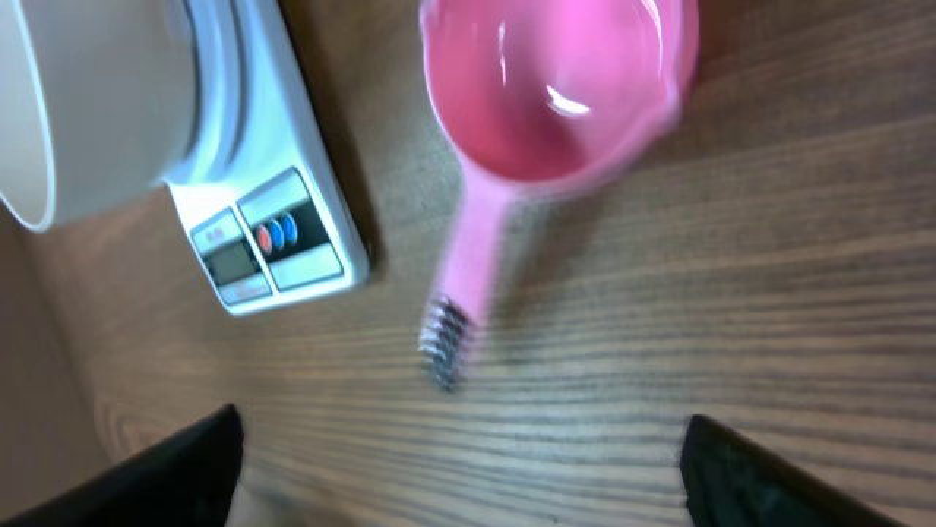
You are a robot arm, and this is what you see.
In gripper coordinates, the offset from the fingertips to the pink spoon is 2.9cm right, 6.4cm up and 8.4cm forward.
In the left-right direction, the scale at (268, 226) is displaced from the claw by 10.3cm left.
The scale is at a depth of 24.9cm.
